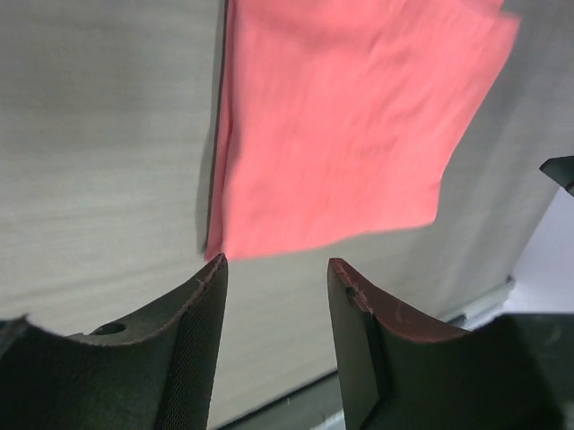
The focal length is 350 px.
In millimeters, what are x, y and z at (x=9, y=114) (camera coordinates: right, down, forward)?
(-123, -46, 154)

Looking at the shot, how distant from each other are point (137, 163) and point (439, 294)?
0.509 meters

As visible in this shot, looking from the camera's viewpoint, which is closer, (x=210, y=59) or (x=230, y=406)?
(x=210, y=59)

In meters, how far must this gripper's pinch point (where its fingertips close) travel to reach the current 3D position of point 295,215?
0.116

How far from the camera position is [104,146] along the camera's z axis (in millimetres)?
182

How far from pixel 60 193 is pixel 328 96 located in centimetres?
17.1

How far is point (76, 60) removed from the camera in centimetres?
15.8

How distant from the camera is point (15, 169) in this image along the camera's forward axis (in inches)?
6.49

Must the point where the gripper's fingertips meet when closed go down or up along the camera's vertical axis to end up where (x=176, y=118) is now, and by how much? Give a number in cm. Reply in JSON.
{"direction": "up", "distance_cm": 7.3}

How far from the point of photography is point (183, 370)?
0.257 ft

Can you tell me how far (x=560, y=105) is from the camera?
1.558ft

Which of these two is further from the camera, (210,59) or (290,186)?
(290,186)

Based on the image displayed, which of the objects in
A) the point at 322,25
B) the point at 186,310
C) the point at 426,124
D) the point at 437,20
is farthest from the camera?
the point at 426,124

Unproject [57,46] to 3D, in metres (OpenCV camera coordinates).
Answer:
(-0.101, -0.075, 0.152)

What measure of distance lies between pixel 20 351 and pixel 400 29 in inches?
10.51

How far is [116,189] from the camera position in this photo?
19.6cm

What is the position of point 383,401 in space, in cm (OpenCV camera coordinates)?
(1.9, 3.7, 6.9)

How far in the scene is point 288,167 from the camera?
242 mm

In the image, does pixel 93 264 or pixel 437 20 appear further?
pixel 437 20

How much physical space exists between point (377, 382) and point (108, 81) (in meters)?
0.175

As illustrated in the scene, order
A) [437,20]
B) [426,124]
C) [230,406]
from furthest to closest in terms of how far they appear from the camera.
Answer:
1. [230,406]
2. [426,124]
3. [437,20]

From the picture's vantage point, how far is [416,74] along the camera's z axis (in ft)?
0.859

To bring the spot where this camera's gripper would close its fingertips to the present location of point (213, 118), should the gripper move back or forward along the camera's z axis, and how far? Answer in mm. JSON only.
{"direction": "forward", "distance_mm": 59}

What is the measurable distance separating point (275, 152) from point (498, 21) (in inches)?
8.16

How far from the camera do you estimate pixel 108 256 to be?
212 mm

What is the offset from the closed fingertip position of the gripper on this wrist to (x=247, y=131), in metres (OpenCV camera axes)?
(-0.021, -0.070, 0.064)

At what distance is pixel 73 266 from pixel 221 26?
159 mm
